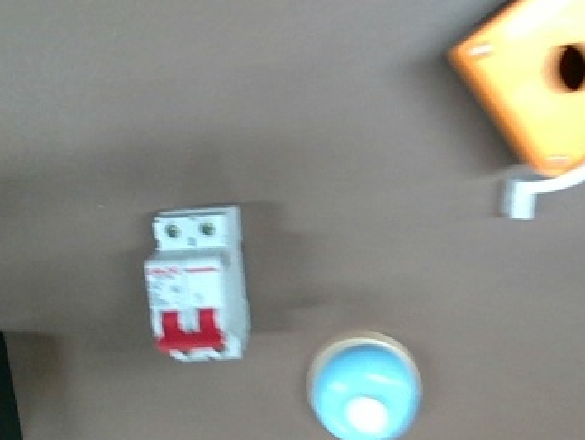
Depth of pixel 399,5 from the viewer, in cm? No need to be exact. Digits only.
34
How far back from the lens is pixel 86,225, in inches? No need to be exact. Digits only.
15
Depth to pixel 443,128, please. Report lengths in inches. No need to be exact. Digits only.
14
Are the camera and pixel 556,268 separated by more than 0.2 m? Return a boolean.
true
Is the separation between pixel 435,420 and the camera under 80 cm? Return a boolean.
true
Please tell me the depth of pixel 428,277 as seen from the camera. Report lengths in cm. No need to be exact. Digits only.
37
